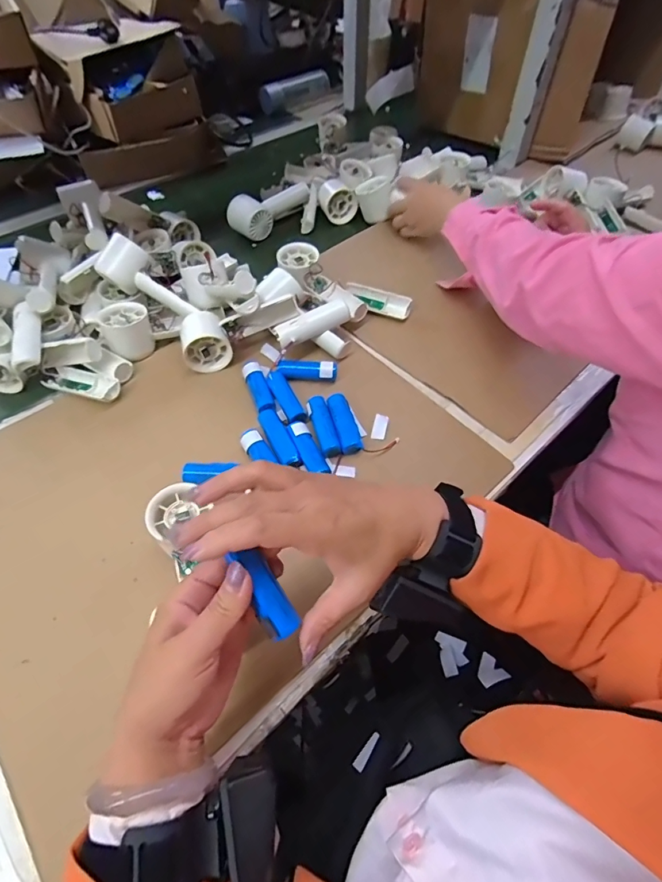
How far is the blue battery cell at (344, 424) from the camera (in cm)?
49.9
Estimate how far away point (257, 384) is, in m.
0.52
